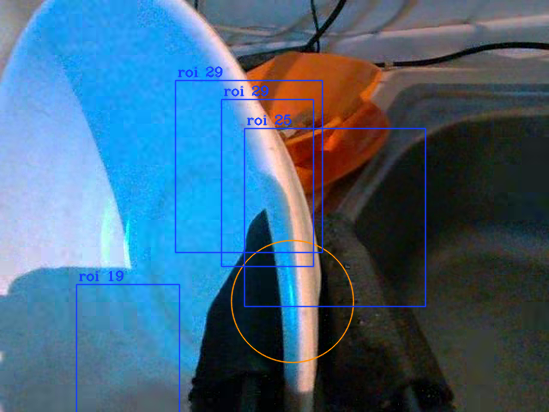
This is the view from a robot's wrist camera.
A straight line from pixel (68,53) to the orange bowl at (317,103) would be 293 mm long.
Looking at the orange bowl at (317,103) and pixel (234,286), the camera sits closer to pixel (234,286).
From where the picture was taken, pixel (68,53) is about 117 mm away.
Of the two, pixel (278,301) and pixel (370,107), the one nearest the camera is pixel (278,301).
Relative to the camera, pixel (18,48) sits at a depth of 113 mm.
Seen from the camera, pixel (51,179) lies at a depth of 147 mm.
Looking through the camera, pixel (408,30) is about 411 mm away.
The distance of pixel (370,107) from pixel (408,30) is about 136 mm.
